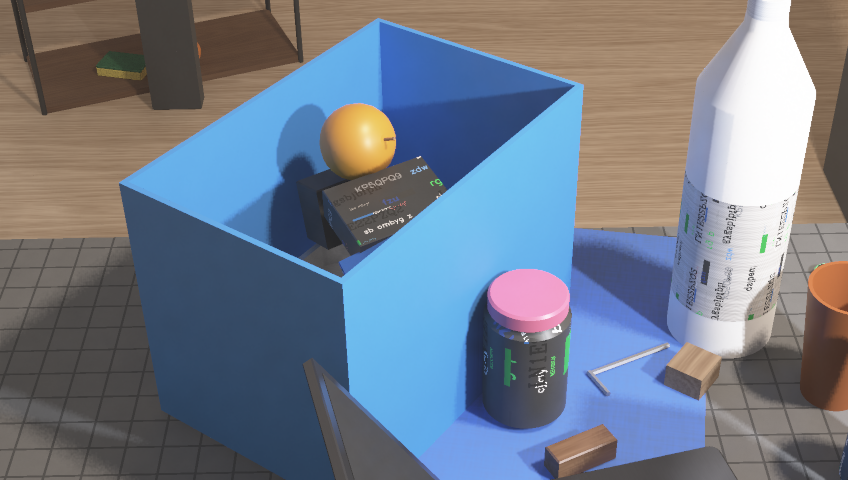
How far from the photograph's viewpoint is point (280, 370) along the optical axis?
91.5 centimetres

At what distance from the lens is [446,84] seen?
1.096 metres

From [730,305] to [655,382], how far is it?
0.285ft

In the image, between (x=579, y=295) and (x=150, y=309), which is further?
(x=579, y=295)

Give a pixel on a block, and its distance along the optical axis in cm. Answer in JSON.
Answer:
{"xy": [692, 371], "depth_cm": 104.4}

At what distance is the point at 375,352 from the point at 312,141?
0.259 m

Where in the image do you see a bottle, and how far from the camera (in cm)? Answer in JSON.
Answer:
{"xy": [741, 186], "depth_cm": 98.6}

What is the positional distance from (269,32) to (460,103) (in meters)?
2.033

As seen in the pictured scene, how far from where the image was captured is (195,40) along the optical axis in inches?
108.07

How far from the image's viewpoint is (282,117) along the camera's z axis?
1040 mm

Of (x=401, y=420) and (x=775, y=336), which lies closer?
(x=401, y=420)

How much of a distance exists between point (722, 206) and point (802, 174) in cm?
166.2

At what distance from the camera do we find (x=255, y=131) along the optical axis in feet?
3.338

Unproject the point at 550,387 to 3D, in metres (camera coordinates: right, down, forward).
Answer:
(0.096, 0.112, 0.998)

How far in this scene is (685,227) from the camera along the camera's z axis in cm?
104.5

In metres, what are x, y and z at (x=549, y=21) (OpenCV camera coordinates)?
(0.298, -0.519, 3.111)

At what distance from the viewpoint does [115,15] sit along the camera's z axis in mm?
3170

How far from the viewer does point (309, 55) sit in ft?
9.827

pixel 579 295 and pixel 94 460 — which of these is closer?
pixel 94 460
